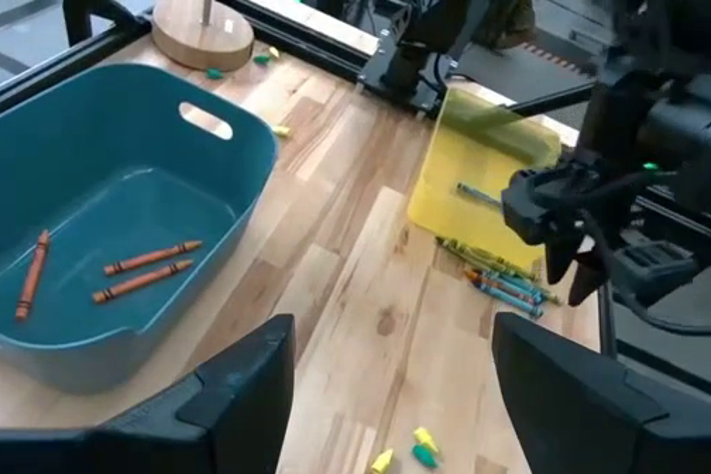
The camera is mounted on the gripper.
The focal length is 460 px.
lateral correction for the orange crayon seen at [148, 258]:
left
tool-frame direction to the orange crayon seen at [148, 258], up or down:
down
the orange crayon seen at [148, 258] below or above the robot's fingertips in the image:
above
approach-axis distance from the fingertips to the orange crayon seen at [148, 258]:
313 millimeters
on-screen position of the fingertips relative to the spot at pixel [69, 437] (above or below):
above
